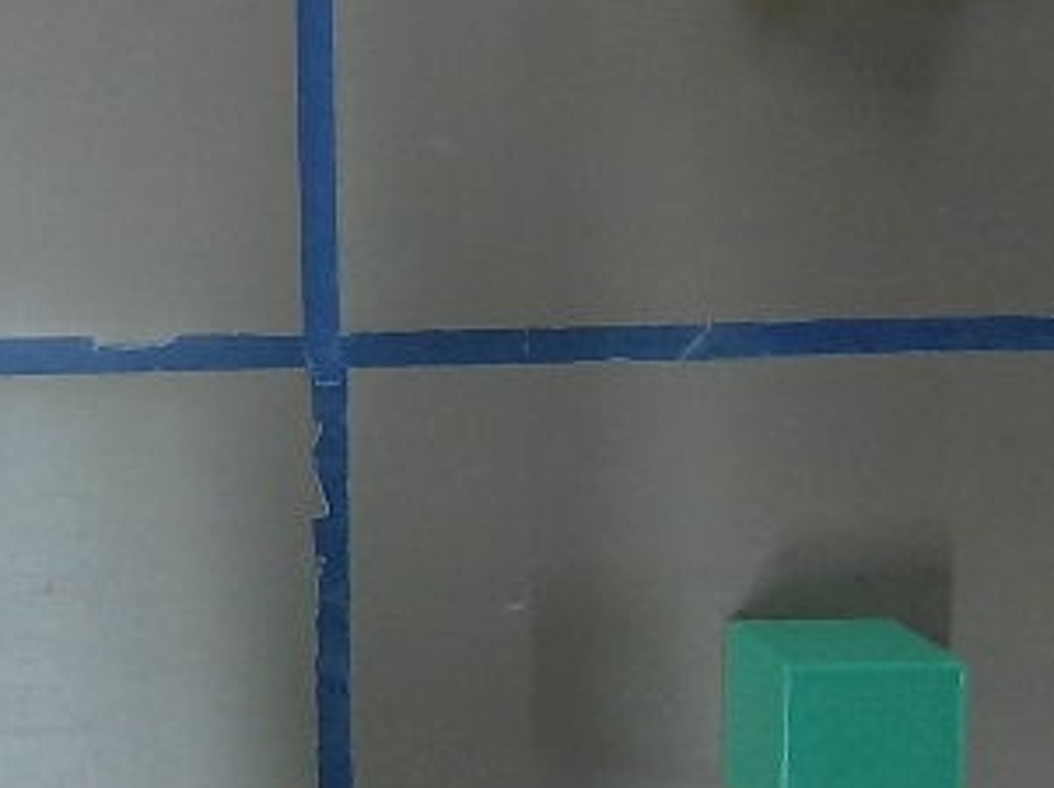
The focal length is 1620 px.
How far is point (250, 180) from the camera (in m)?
0.44
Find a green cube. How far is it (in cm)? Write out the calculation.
Location: (849, 712)
Endpoints: (726, 733), (964, 733)
Apparent span = 964 - 726 = 238 px
Real span ~ 6.3 cm
Distance = focal length * real span / apparent span = 1620 * 6.3 / 238 = 42.9 cm
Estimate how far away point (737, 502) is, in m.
0.46
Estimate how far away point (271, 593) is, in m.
0.45
